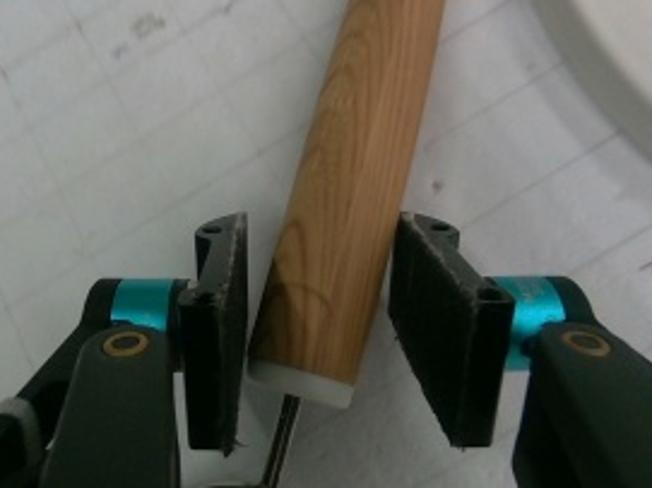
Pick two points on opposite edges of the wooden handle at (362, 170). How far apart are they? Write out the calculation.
True size ~ 1.7 cm
Edges: (304, 155), (404, 181)
Size in the image = sqrt((404 - 304)**2 + (181 - 155)**2) = 103 px
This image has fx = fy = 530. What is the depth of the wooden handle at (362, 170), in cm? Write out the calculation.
Depth = focal length * true size / size in the image = 530 * 1.7 / 103 = 8.7 cm
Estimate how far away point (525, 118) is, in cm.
11.5
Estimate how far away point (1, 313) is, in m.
0.12
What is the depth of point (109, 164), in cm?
12.9
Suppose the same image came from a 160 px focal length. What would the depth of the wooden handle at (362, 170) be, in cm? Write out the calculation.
Depth = focal length * true size / size in the image = 160 * 1.7 / 103 = 2.6 cm
